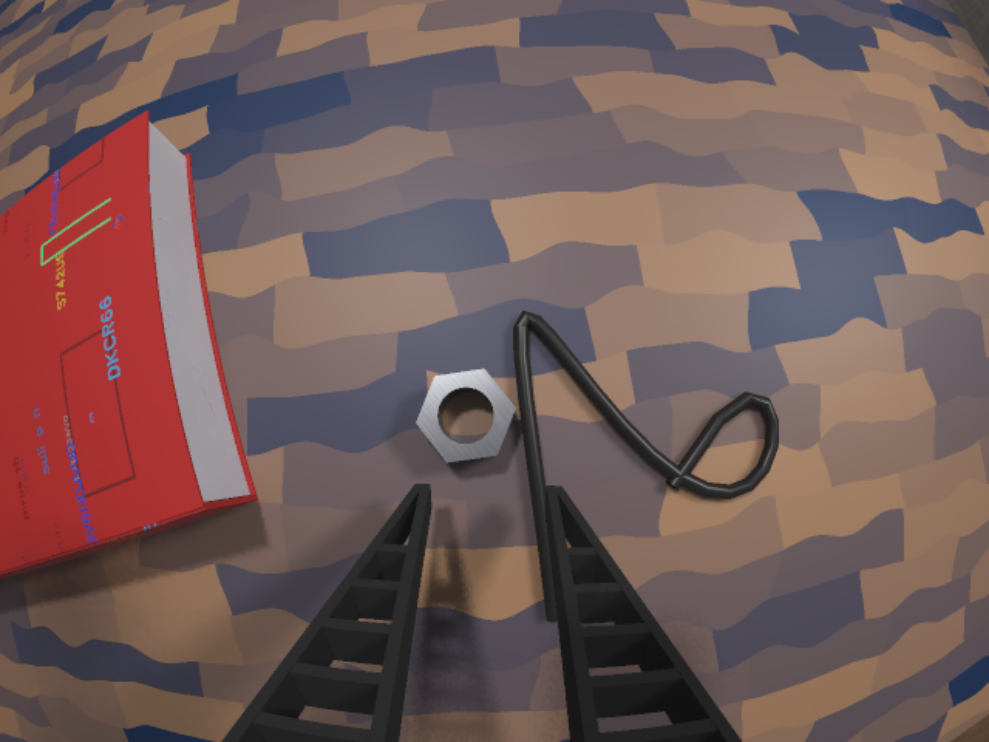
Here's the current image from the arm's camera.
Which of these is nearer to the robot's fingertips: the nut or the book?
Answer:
the nut
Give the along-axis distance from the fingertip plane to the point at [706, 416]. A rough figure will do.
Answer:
1 in
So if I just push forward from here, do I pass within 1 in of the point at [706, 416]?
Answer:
no
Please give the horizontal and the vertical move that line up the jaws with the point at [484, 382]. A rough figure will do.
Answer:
0 in to the left and 1 in up
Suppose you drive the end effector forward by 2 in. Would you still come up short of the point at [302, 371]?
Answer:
no
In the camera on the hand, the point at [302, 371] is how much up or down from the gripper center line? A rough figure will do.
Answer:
1 in up
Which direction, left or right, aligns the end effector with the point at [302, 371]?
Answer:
left
